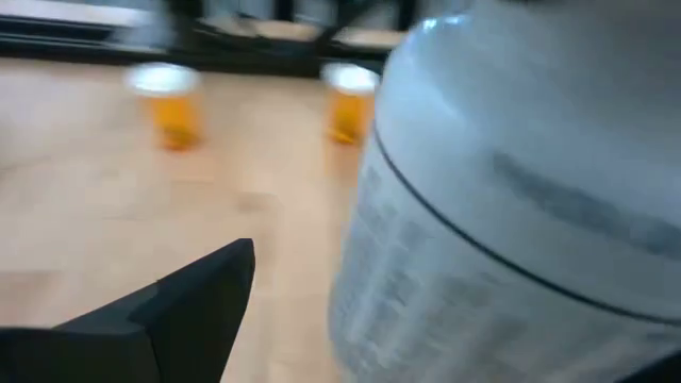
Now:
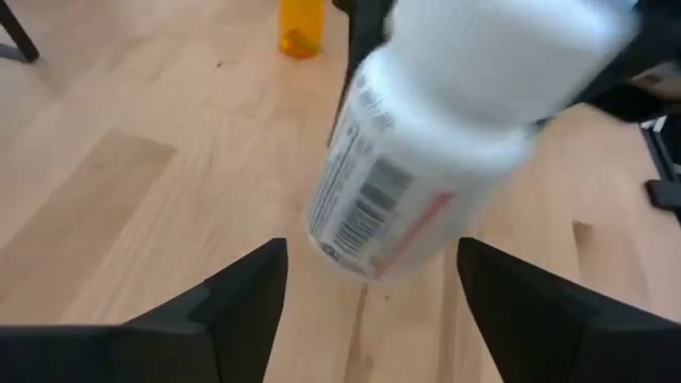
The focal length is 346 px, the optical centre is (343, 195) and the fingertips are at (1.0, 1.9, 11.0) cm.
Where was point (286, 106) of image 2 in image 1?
[171, 200]
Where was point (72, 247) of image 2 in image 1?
out of view
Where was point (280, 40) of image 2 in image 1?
[158, 139]
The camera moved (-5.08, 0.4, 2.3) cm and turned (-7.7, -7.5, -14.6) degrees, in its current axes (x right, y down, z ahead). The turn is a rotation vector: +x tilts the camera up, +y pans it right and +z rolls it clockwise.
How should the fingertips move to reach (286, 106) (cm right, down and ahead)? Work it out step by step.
Match in image 1: (171, 200)
Lens distortion: small
Without the rotation = (171, 200) rotated by (7.7, 7.5, 14.6) degrees = (232, 118)
Parallax in x = 232 - 286 = -54 px
Pixels from centre = 232 - 343 = -111 px
Depth = (focal length * move right - pixels from centre * move ahead) / parallax = (346 * (-5.08) - (-111) * 2.3) / (-54) = (-1757.68 - (-255.3)) / (-54) = -1502.38 / (-54) = 27.8 cm
Right of the camera = (x - centre x) * depth / focal length = (286 - 343) * 27.8 / 346 = -4.6 cm
Down from the camera = (y - centre y) * depth / focal length = (106 - 195) * 27.8 / 346 = -7.2 cm
From the fingertips = (right, down, depth) - fingertips = (-4.6, -7.2, 27.8) - (1.0, 1.9, 11.0) = (-5.6, -9.1, 16.8) cm
If I closed now, would that point be between the fingertips? no
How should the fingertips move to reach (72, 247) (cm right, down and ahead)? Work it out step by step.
Match in image 1: out of view, so can't triangulate
Estimated depth ~ 18.4 cm
Right of the camera ~ -14.6 cm
Down from the camera ~ 2.8 cm
From the fingertips = (right, down, depth) - fingertips = (-14.6, 2.8, 18.4) - (1.0, 1.9, 11.0) = (-15.6, 0.9, 7.4) cm
If I closed now, would that point be between the fingertips? no
